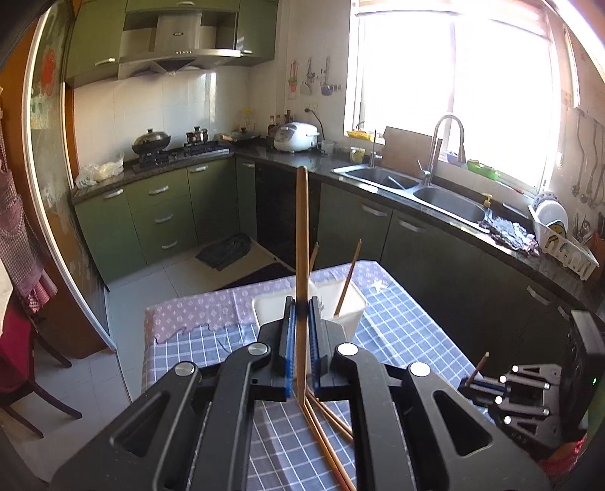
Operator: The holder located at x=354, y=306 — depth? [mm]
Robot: Looks like 305 millimetres.
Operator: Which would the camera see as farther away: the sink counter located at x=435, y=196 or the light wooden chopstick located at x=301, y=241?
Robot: The sink counter, it's more distant.
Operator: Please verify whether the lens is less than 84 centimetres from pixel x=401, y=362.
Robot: Yes.
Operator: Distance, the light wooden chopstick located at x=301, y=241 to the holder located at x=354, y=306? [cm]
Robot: That's roughly 20.0 centimetres.
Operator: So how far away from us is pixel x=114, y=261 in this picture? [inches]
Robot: It's about 51.4 inches away.
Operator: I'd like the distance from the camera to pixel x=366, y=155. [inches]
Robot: It's 54.9 inches away.
